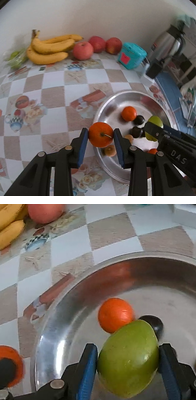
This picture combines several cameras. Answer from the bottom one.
Prompt: will need to grip the green mango seen at [128, 358], how wide is it
(in m) Just the number.
Response: 0.037

Prompt: Where along the depth axis is the green mango seen at [128, 358], counting from the camera in m? Just the number.
Response: 0.106

Prompt: Compute the depth of the white block seen at [191, 214] in camera coordinates. (in m) Just the number.
Response: 0.220

